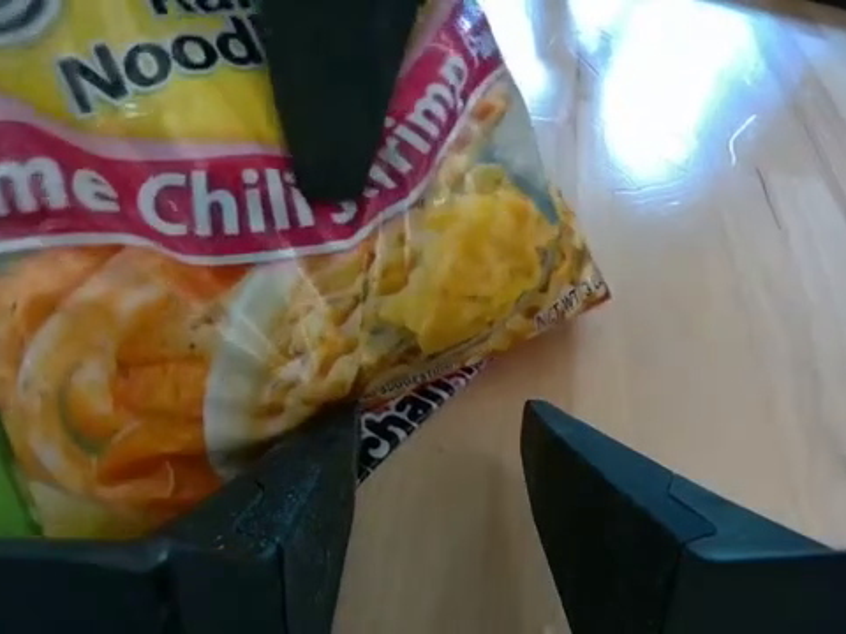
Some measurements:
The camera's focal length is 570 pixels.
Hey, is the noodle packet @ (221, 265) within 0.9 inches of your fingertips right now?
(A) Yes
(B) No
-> (B)
